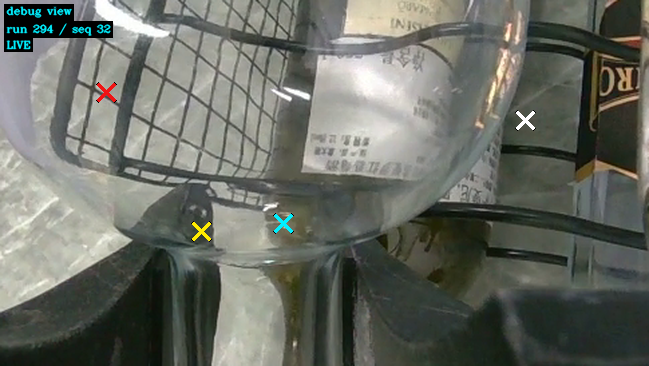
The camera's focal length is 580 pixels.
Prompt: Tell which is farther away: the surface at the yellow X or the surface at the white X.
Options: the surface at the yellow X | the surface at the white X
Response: the surface at the white X

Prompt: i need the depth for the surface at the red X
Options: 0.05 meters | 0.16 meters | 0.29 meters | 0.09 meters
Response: 0.09 meters

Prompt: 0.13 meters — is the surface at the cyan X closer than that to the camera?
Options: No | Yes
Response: Yes

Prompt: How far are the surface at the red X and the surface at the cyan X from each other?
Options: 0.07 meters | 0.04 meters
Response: 0.04 meters

